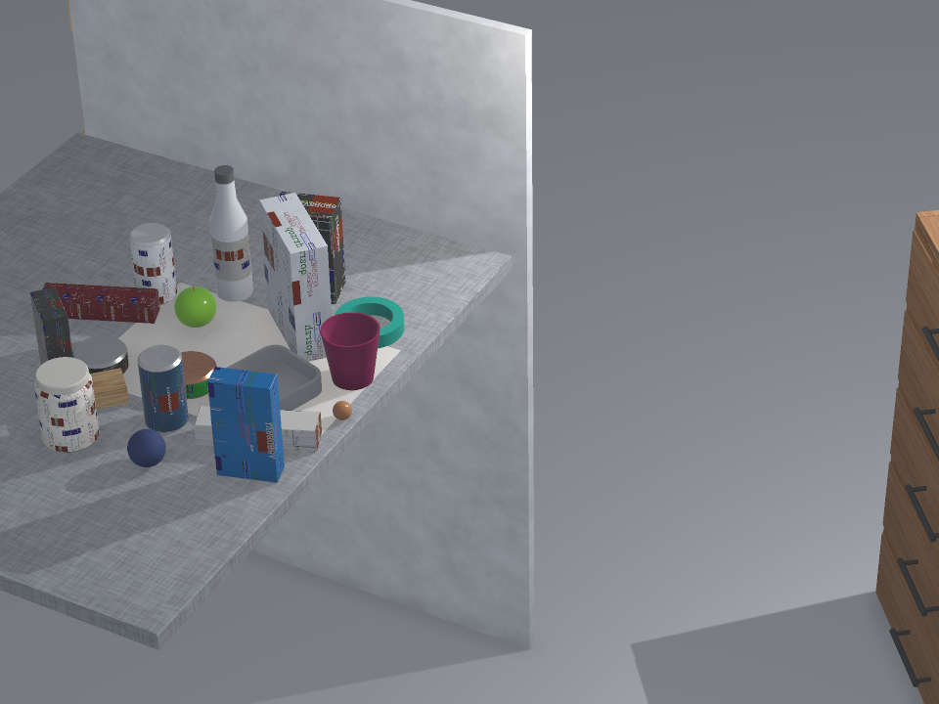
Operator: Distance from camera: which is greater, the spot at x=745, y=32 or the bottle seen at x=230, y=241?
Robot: the spot at x=745, y=32
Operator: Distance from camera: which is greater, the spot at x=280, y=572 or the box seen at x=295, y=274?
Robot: the spot at x=280, y=572
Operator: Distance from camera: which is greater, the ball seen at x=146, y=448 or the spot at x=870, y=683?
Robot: the spot at x=870, y=683
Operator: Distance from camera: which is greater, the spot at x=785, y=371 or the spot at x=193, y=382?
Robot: the spot at x=785, y=371
